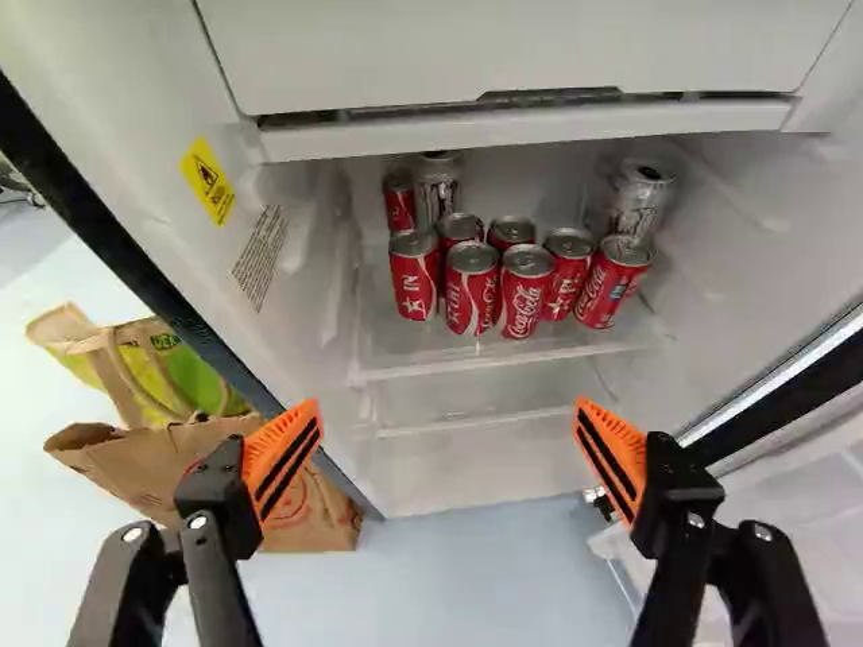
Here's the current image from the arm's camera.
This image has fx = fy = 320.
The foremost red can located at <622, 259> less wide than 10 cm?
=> yes
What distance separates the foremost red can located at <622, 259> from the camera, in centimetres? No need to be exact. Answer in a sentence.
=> The depth is 33 cm.
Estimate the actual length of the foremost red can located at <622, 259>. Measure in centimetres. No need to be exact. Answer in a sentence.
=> It comes to about 11 cm.
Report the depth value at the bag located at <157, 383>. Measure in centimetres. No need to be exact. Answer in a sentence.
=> The bag located at <157, 383> sits about 64 cm away.
